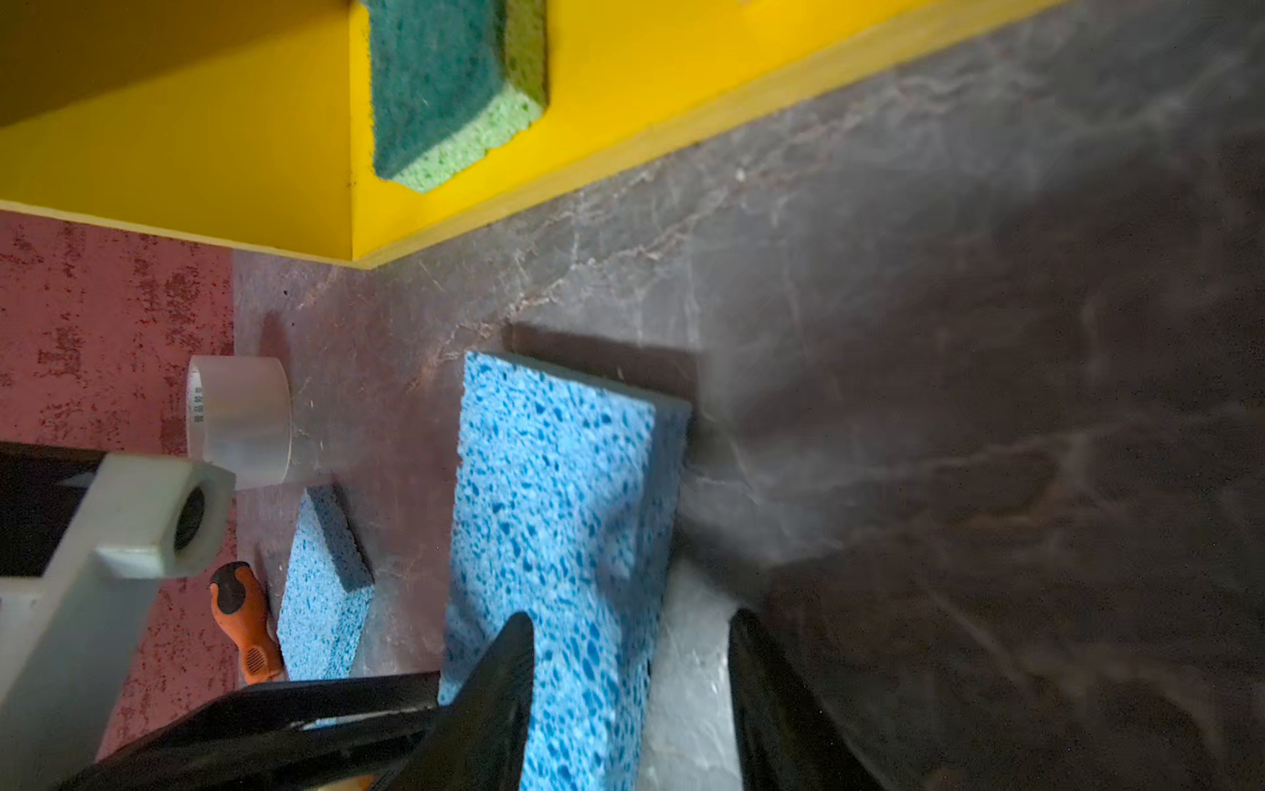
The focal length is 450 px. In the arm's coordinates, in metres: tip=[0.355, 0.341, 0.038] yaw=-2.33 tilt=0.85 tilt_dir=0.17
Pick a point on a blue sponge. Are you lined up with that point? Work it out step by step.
Blue sponge: pixel (573, 446)
Where the gripper would land if lowered vertically: (650, 617)
Offset right in the picture ≈ -0.020 m
Offset up in the picture ≈ 0.035 m
Picture right, in the arm's axes = (cos(yaw), sin(yaw)) = (cos(-2.33), sin(-2.33)) = (-0.688, -0.725)
Picture up, in the arm's axes = (-sin(yaw), cos(yaw)) = (0.725, -0.688)
Move = offset right × picture right + offset up × picture up = -0.020 × (-0.688, -0.725) + 0.035 × (0.725, -0.688) = (0.039, -0.010) m
Target = tip + move = (0.355, 0.341) + (0.039, -0.010) = (0.394, 0.331) m
Distance to move = √(0.039² + (-0.010)²) = 0.040 m
Lined up (within 0.02 m)? 0.040 ≥ 0.02, so no
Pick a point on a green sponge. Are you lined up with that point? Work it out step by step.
Green sponge: pixel (454, 53)
Where the gripper would land if lowered vertically: (650, 617)
Offset right in the picture ≈ -0.046 m
Offset up in the picture ≈ 0.131 m
Picture right, in the arm's axes = (cos(yaw), sin(yaw)) = (cos(-2.33), sin(-2.33)) = (-0.688, -0.725)
Picture up, in the arm's axes = (-sin(yaw), cos(yaw)) = (0.725, -0.688)
Move = offset right × picture right + offset up × picture up = -0.046 × (-0.688, -0.725) + 0.131 × (0.725, -0.688) = (0.127, -0.057) m
Target = tip + move = (0.355, 0.341) + (0.127, -0.057) = (0.482, 0.284) m
Distance to move = √(0.127² + (-0.057)²) = 0.139 m
Lined up (within 0.02 m)? 0.139 ≥ 0.02, so no
